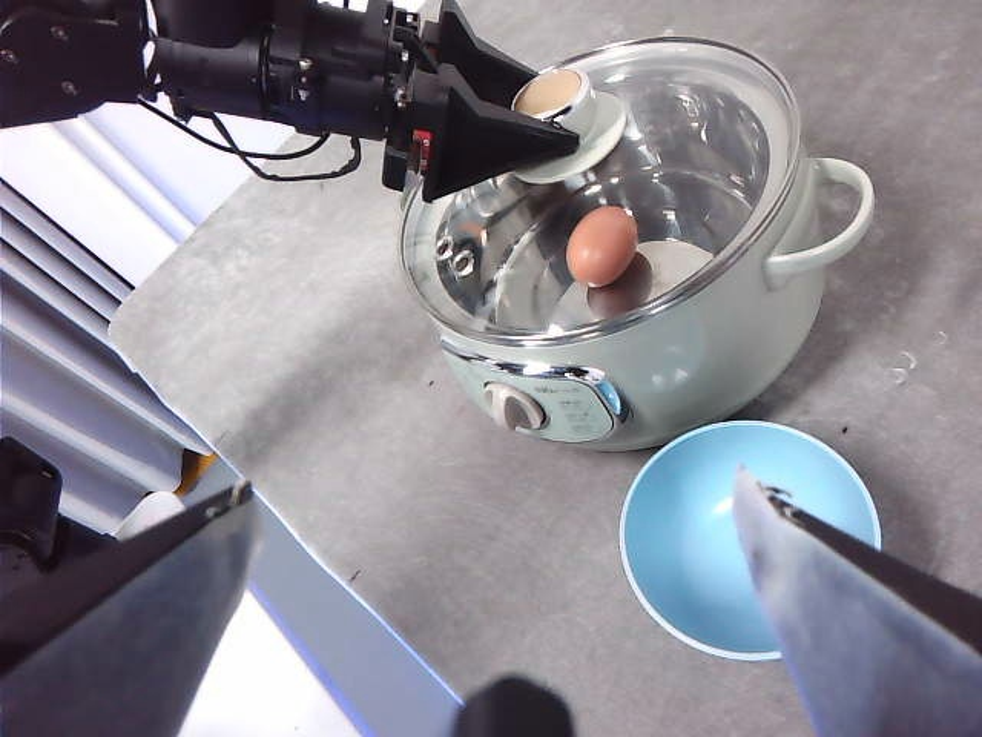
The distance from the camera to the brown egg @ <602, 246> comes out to 43.8 centimeters.
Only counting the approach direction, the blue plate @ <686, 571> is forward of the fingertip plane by 19.3 centimeters.
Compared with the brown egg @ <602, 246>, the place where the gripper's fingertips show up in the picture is lower.
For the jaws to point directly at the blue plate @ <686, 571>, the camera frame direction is down.
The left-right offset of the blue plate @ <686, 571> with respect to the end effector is 9.9 centimeters right.
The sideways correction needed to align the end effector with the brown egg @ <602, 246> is 6.4 centimeters right.
